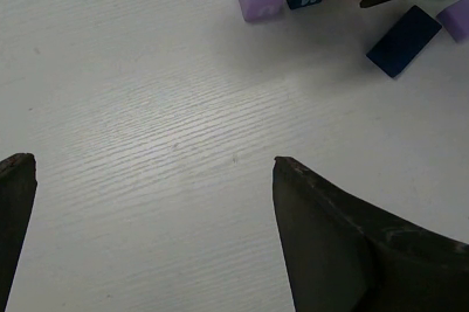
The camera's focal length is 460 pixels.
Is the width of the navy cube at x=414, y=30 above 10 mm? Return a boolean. True
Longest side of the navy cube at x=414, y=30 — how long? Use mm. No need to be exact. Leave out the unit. 61
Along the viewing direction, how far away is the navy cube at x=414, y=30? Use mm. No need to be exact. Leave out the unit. 385
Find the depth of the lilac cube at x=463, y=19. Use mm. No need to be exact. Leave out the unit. 384
